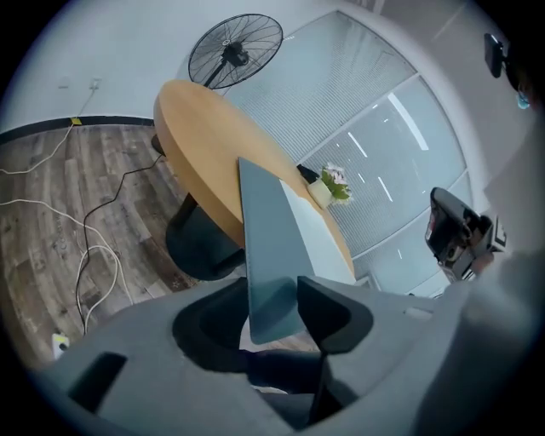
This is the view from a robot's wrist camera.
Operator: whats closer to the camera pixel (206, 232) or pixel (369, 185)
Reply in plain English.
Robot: Depth-wise, of pixel (206, 232) and pixel (369, 185), the nearer is pixel (206, 232).
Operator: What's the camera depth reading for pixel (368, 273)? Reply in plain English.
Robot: In this image, the depth of pixel (368, 273) is roughly 117.3 cm.
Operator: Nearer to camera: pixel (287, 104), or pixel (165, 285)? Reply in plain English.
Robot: Of pixel (165, 285) and pixel (287, 104), the one nearer the lens is pixel (165, 285).
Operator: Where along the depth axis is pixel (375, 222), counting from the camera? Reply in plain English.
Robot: Pixel (375, 222) sits 101.4 cm from the camera.
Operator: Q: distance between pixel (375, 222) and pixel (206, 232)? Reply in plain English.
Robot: The distance from pixel (375, 222) to pixel (206, 232) is 138.8 cm.
